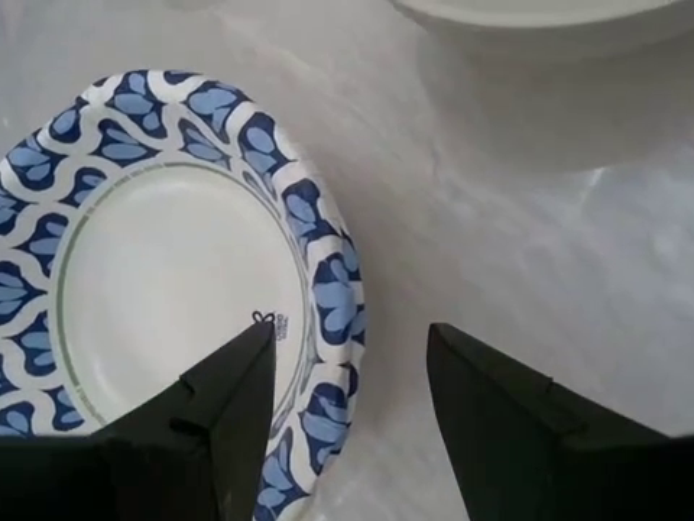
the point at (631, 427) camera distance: 0.064 meters
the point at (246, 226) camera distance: 0.202 meters
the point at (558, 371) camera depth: 0.170 meters
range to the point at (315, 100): 0.228 meters
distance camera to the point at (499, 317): 0.180 meters
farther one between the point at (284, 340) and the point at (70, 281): the point at (70, 281)
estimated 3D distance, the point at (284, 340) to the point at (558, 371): 0.099 meters
